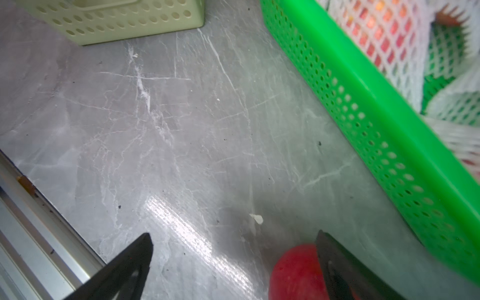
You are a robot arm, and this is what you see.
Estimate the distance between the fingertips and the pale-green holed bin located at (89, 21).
11.3 inches
